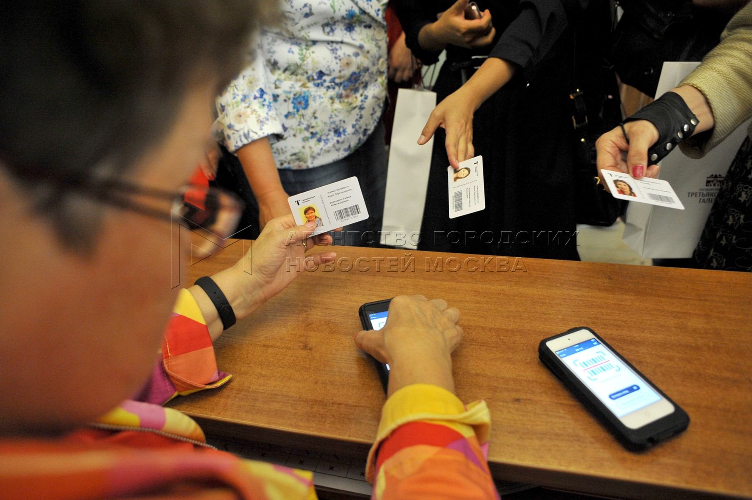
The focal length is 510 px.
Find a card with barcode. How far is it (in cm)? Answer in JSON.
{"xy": [641, 190], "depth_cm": 50.2}
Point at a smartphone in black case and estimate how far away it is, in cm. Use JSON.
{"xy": [613, 388], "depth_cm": 35.5}
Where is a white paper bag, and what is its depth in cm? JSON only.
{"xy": [408, 170], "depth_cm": 86.0}
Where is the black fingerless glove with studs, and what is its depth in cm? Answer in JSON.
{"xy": [665, 124], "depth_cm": 53.2}
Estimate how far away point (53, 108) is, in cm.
18.9
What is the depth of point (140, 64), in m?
0.199
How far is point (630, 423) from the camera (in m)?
0.329
